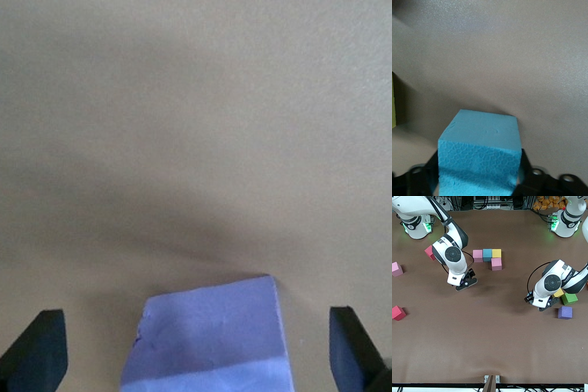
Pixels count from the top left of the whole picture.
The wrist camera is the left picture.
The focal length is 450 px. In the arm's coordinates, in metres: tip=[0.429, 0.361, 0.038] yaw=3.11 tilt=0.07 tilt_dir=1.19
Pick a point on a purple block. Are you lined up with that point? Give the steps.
Purple block: at (208, 356)
Spot straight below the gripper: (205, 263)
Gap right in the picture ≈ 0.004 m
Gap up in the picture ≈ -0.011 m
Picture right, in the arm's axes = (cos(yaw), sin(yaw)) = (cos(3.11), sin(3.11)) = (-1.000, 0.032)
Picture up, in the arm's axes = (-sin(yaw), cos(yaw)) = (-0.032, -1.000)
Move = gap right * picture right + gap up * picture up = 0.004 * (-1.000, 0.032) + (-0.011) * (-0.032, -1.000) = (-0.004, 0.011) m
Target = tip + move = (0.429, 0.361) + (-0.004, 0.011) = (0.425, 0.372) m
Distance to move = sqrt((-0.004)^2 + 0.011^2) = 0.012 m
Lined up (within 0.02 m)? 0.012 < 0.02, so yes
